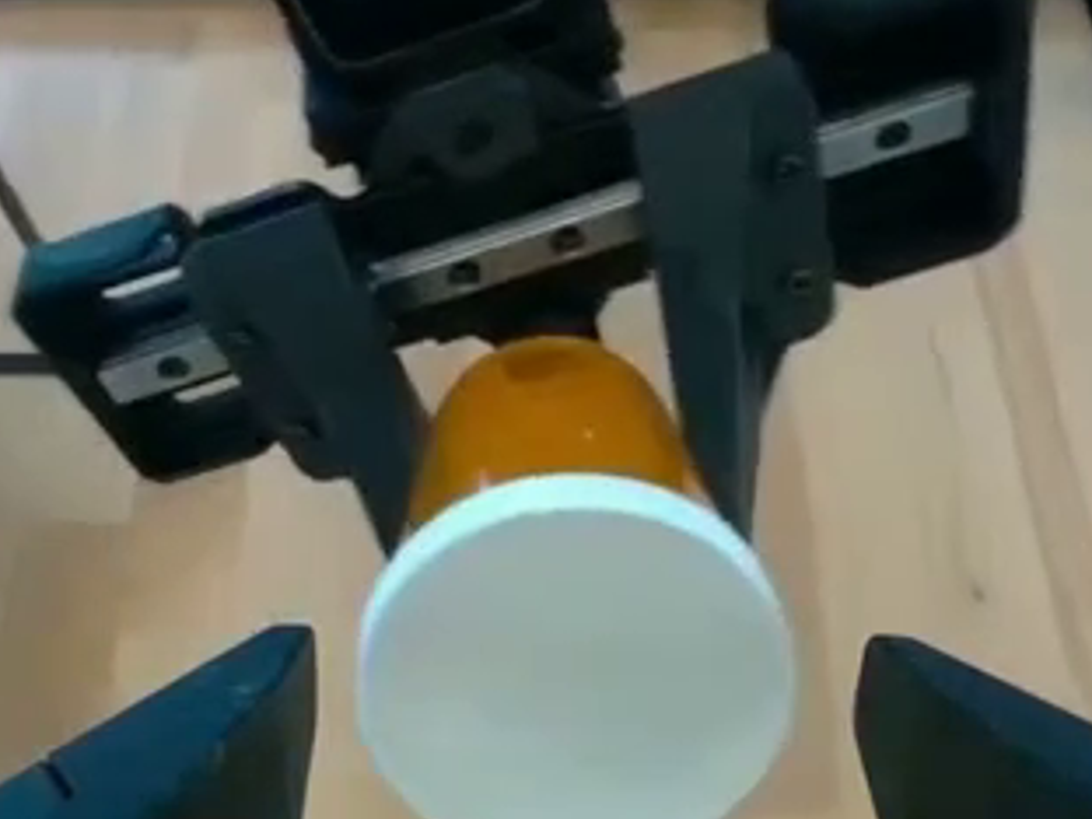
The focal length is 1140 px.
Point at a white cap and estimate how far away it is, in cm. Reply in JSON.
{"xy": [575, 673], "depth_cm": 11.6}
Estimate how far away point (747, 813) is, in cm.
41.9
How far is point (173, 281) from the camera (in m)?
0.221
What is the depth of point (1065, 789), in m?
0.074
